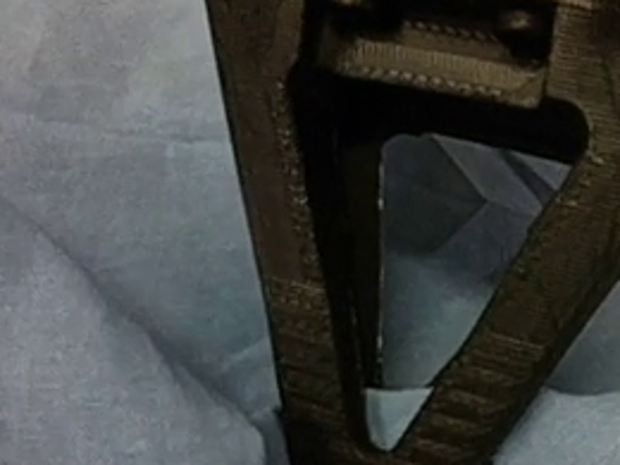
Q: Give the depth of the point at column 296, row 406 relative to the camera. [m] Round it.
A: 0.11 m.
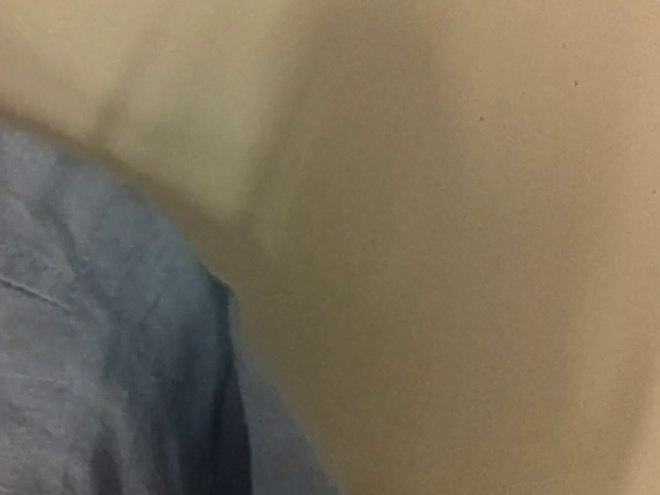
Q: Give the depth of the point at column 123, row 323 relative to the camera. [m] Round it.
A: 0.09 m.
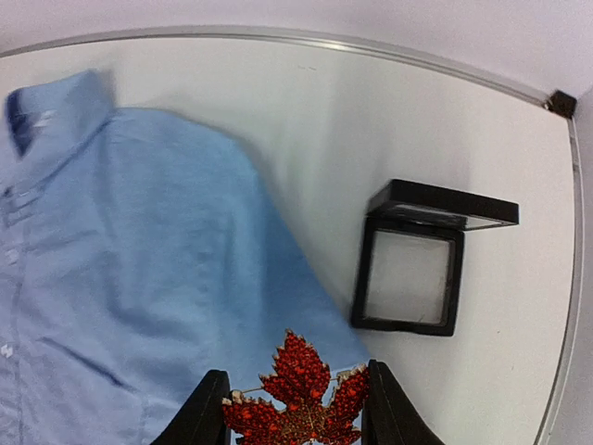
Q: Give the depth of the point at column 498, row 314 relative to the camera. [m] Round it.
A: 0.19 m.
